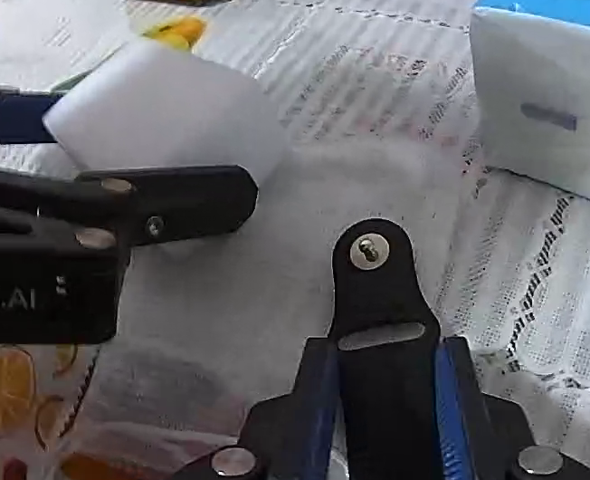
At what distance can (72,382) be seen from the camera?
0.15 m

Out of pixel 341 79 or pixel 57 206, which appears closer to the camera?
pixel 57 206

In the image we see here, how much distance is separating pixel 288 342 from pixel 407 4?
151 millimetres

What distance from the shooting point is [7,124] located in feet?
0.59

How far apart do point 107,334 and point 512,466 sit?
0.07 meters

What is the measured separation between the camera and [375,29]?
20.9 centimetres

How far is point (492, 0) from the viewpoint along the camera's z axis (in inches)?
4.44

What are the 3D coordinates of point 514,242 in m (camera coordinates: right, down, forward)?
(0.057, 0.001, 0.137)

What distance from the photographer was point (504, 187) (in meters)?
0.15

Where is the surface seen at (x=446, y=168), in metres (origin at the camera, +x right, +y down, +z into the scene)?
(0.044, -0.021, 0.158)

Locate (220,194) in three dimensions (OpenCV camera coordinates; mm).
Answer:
(-20, -12, 144)

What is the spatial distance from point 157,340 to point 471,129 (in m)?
0.11

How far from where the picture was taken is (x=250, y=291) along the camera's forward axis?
0.500 feet

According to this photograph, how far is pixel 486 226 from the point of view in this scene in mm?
142

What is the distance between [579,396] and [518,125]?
0.231ft

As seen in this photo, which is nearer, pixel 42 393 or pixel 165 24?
pixel 42 393

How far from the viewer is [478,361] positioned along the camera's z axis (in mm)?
123

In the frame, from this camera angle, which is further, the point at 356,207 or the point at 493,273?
the point at 356,207

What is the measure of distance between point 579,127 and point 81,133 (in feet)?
0.47

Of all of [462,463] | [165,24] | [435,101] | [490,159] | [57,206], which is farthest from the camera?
[165,24]

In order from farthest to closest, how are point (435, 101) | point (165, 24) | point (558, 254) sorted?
point (165, 24)
point (435, 101)
point (558, 254)

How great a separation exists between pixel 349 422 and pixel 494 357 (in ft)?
0.12

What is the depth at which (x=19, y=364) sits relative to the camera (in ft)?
0.52
